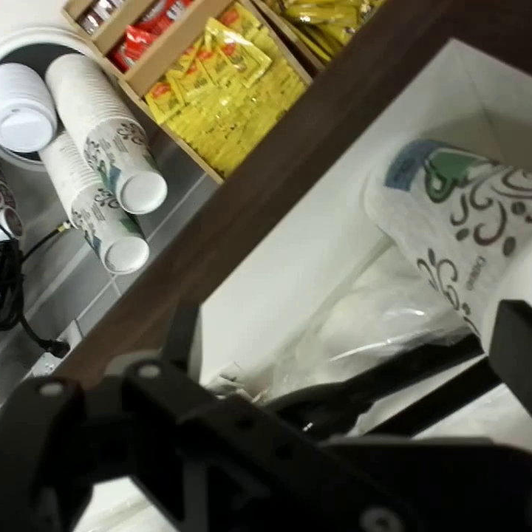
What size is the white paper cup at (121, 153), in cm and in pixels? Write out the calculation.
Physical span ~ 13.0 cm
Endpoints: (98, 124), (161, 204)
Span in pixels = sqrt((161 - 98)**2 + (204 - 124)**2) = 102 px
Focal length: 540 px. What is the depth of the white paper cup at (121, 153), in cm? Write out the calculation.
Distance = focal length * physical span / span in pixels = 540 * 13.0 / 102 = 68.8 cm
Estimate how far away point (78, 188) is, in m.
0.713
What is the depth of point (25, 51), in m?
0.775
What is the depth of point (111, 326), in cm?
35.1
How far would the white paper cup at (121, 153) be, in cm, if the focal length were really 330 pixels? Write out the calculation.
Distance = focal length * physical span / span in pixels = 330 * 13.0 / 102 = 42.1 cm
